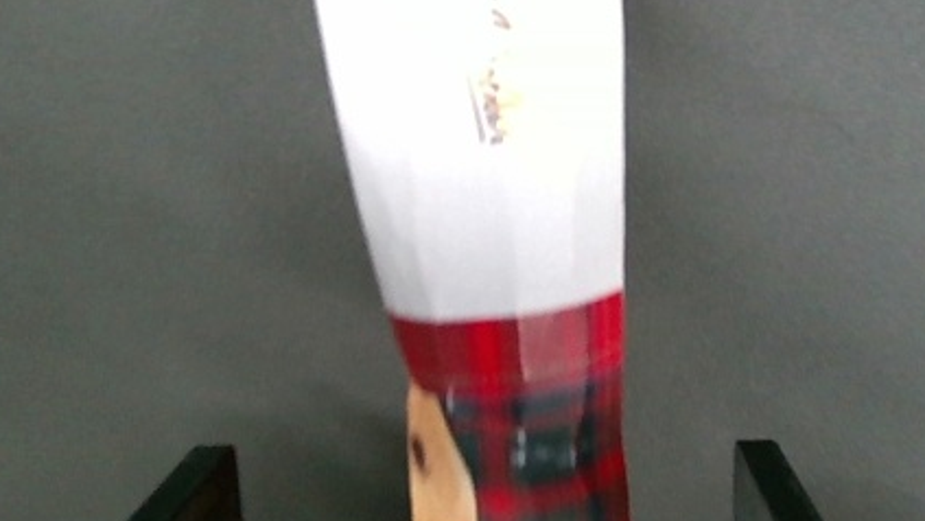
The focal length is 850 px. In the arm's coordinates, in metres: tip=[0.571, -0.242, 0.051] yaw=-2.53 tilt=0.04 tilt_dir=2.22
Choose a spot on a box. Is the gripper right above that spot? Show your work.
Box: at (471, 75)
Spot straight below the gripper: (479, 445)
Gap right in the image ≈ 0.005 m
Gap up in the image ≈ 0.076 m
Image right, in the arm's axes = (cos(yaw), sin(yaw)) = (cos(-2.53), sin(-2.53)) = (-0.819, -0.574)
Image up, in the arm's axes = (-sin(yaw), cos(yaw)) = (0.574, -0.819)
Move = gap right × image right + gap up × image up = 0.005 × (-0.819, -0.574) + 0.076 × (0.574, -0.819) = (0.040, -0.065) m
Target = tip + move = (0.571, -0.242) + (0.040, -0.065) = (0.611, -0.307) m
Distance to move = √(0.040² + (-0.065)²) = 0.076 m
Lined up (within 0.02 m)? 0.076 ≥ 0.02, so no
